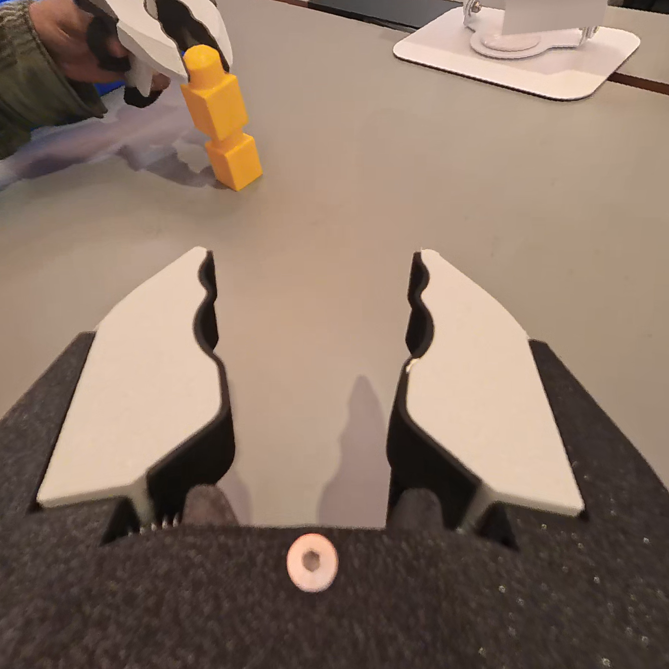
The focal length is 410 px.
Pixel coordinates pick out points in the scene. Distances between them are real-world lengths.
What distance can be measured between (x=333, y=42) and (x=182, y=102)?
0.700ft

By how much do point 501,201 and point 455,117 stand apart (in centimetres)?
12.5

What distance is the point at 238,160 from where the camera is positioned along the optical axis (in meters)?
0.321

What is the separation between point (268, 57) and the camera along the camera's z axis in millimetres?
477

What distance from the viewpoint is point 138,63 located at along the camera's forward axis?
0.271m

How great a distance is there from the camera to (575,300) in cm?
25.9

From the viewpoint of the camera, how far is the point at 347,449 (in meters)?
0.224

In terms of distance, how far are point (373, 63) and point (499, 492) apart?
513 mm

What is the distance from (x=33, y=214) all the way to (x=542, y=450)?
43.8 cm

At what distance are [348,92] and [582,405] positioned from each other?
1.433 feet

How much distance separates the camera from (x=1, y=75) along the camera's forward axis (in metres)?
0.288

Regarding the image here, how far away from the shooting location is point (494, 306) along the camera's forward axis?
102mm

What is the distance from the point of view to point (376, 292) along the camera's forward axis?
27.4 cm

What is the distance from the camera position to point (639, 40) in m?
0.407

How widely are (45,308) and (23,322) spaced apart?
1.6 centimetres

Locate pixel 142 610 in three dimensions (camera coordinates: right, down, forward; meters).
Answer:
(-0.021, 0.030, 0.049)

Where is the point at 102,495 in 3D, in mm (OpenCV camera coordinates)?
(-34, 23, 62)

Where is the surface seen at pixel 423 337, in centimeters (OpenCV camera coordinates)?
(2.1, -0.1, 9.9)
